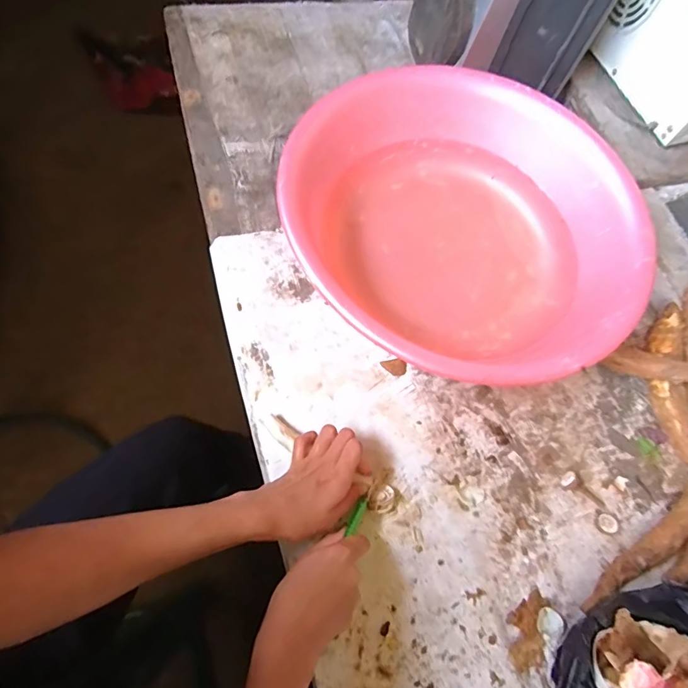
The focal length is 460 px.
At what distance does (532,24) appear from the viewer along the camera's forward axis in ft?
2.01

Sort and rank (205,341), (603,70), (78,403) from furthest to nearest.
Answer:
1. (205,341)
2. (78,403)
3. (603,70)

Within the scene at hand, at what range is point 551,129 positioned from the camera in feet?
1.92

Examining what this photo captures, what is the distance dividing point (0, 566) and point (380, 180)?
54.7cm

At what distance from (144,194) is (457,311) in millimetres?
1079

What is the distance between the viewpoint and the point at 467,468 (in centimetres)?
50.3

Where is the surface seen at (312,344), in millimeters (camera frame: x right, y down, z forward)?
(-36, 1, 535)

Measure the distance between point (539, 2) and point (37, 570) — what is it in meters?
0.79

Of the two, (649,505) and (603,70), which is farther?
(603,70)

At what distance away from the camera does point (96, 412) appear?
3.404ft

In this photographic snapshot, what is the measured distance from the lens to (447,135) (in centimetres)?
62.7

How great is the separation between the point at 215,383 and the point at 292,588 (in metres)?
0.81

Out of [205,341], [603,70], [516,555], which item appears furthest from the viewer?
[205,341]

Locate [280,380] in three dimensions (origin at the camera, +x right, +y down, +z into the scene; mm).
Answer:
(-71, 41, 515)

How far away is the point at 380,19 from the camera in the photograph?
2.590 feet

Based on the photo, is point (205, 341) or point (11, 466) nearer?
point (11, 466)

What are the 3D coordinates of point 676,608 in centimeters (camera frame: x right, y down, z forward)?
(30.0, 24.0, 41.4)

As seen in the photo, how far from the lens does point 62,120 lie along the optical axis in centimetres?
130.6

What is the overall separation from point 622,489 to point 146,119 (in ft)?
4.94

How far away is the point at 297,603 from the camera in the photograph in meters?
0.36

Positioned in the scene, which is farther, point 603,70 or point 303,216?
point 603,70

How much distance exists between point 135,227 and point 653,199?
1.20m

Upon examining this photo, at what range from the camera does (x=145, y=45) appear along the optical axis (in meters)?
1.46
